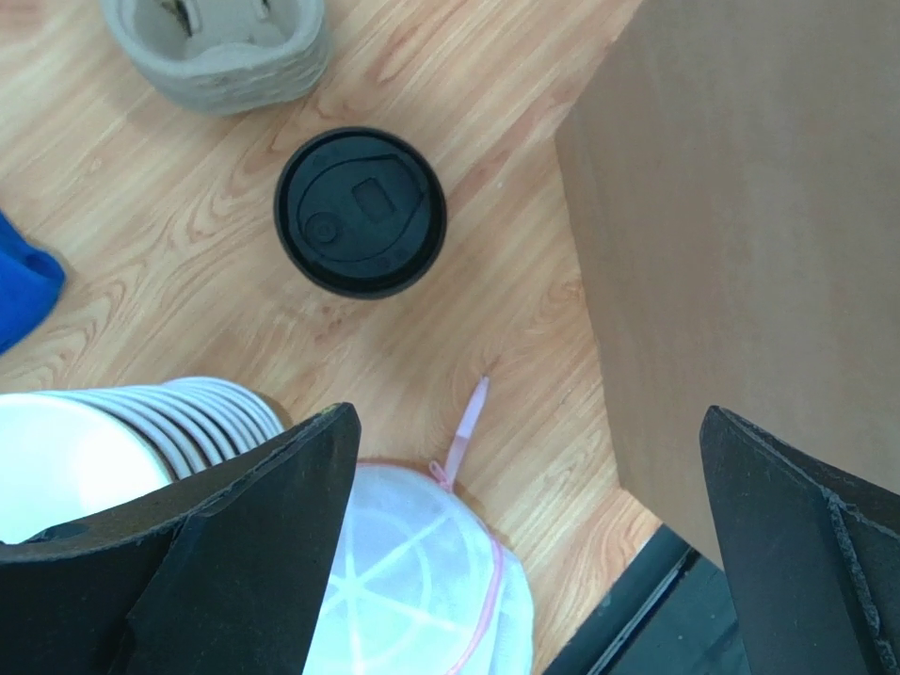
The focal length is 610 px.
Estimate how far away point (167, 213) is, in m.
0.387
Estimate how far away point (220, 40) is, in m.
0.347
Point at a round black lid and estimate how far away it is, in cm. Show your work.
Location: (361, 213)
Opposite edges: (298, 150), (423, 274)
Size in pixels = sqrt((423 - 298)^2 + (274 - 150)^2) = 176 px
Physical size ≈ 8.9 cm
Distance from the camera = focal length * physical size / size in pixels = 610 * 8.9 / 176 = 30.8 cm
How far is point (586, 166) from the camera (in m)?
0.383
